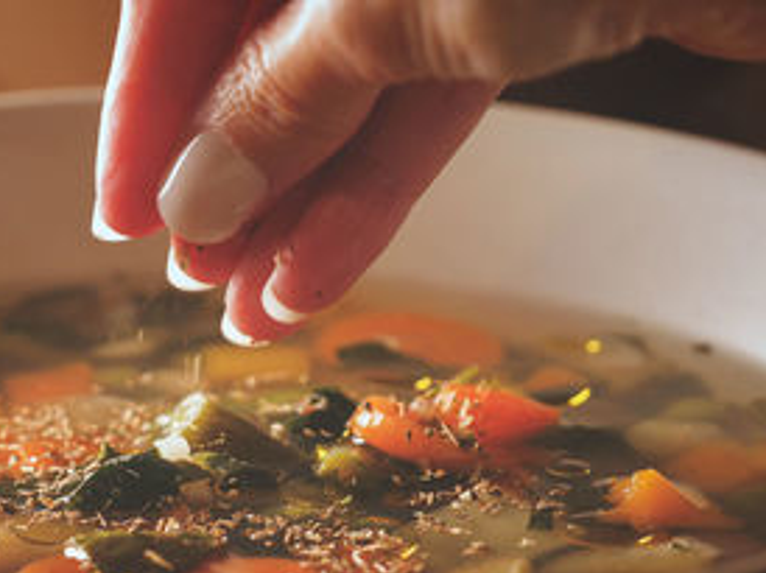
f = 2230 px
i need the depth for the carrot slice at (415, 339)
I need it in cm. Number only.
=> 37.6
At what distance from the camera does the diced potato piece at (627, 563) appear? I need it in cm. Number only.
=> 27.9
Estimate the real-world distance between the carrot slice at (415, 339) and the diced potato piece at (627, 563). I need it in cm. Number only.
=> 10.2
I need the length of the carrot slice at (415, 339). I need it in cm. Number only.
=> 3.0
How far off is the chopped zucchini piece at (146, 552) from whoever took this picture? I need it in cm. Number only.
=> 27.8
